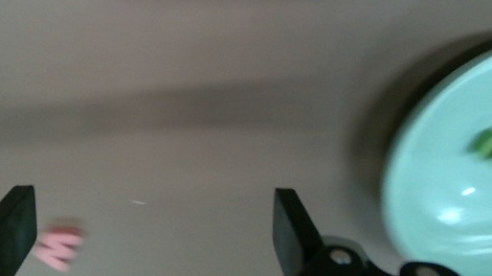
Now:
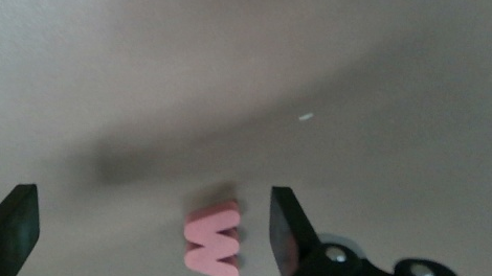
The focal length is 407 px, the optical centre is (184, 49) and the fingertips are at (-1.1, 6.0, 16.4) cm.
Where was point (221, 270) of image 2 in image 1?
[57, 264]
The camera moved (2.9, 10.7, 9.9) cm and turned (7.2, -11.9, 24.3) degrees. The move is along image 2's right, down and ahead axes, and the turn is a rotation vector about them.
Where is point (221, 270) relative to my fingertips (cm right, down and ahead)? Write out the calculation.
Same point in image 1: (57, 264)
Lens distortion: small
Without the rotation = (57, 264) rotated by (-7.2, 11.9, -24.3) degrees = (252, 347)
Disparity in y = 347 - 270 = 77 px
Pixels from centre = 347 - 49 = 298 px
Depth = (focal length · move down - pixels from centre · move ahead) / disparity = (407 · 10.7 - 298 · 9.9) / 77 = (4354.9 - 2950.2) / 77 = 1404.7 / 77 = 18.2 cm
Right of the camera = (x - centre x) · depth / focal length = (221 - 184) · 18.2 / 407 = 1.7 cm
Down from the camera = (y - centre y) · depth / focal length = (270 - 49) · 18.2 / 407 = 9.9 cm
Offset = (right, down, depth) - fingertips = (1.7, 9.9, 18.2) - (-1.1, 6.0, 16.4) = (2.8, 3.9, 1.8) cm
If I closed now, would that point be between the fingertips? no
